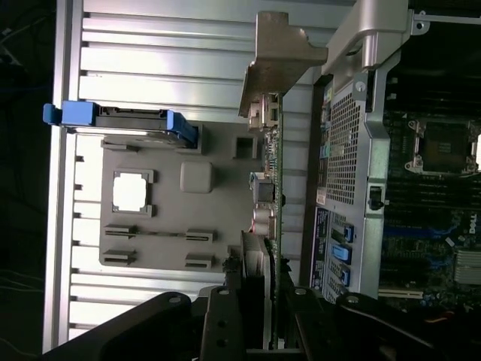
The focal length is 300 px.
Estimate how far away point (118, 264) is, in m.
0.395
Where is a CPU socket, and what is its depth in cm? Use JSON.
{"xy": [445, 150], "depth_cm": 39.2}
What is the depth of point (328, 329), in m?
0.084
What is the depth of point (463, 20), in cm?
24.2
